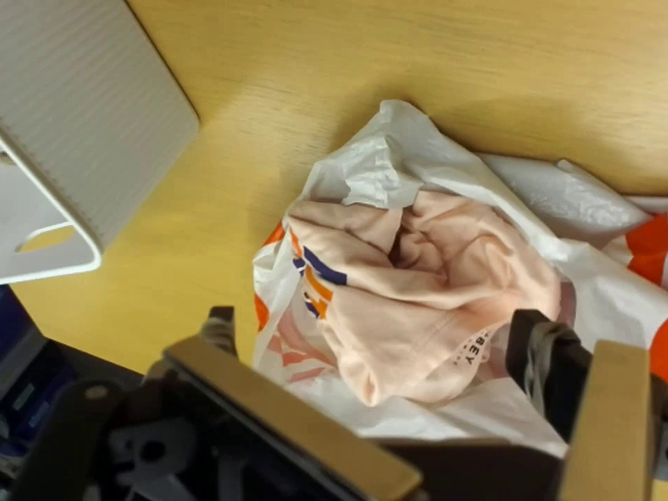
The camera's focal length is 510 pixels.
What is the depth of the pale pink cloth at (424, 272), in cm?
36.3
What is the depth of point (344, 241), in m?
0.360
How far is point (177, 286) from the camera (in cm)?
69.2
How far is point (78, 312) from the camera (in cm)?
91.7
